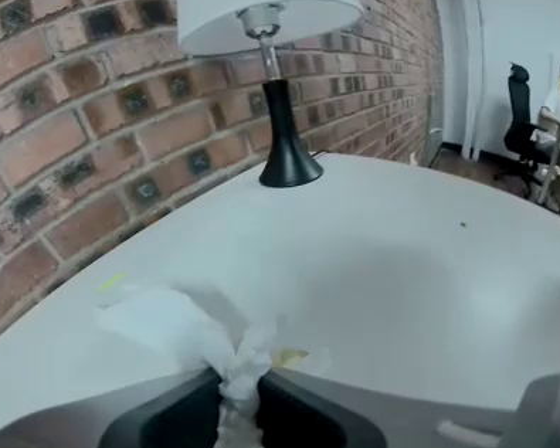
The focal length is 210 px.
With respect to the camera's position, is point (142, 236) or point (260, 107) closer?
point (142, 236)

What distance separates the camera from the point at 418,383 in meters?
0.088

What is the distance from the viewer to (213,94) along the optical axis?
12.59 inches

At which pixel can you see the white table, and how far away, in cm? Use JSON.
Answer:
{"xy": [411, 275], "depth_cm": 15.0}

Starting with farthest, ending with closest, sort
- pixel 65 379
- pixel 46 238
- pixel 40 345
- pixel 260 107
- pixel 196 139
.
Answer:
1. pixel 260 107
2. pixel 196 139
3. pixel 46 238
4. pixel 40 345
5. pixel 65 379

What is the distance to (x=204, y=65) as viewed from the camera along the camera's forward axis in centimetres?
29.6

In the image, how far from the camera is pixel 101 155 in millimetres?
219

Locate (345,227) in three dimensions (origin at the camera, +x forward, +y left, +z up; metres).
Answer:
(0.209, -0.063, -0.003)

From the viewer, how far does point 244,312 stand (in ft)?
0.462

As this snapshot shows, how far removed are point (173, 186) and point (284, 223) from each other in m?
0.195

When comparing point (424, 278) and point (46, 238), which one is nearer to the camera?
point (424, 278)

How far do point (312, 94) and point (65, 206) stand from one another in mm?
542

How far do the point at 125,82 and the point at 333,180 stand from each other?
0.309 metres

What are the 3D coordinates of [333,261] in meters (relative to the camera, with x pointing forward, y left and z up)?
(0.173, -0.044, -0.029)

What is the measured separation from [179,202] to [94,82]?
0.690 feet

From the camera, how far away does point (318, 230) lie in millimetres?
212

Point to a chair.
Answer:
[518,125]

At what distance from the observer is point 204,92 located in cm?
30.9

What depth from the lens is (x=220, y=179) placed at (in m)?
0.371
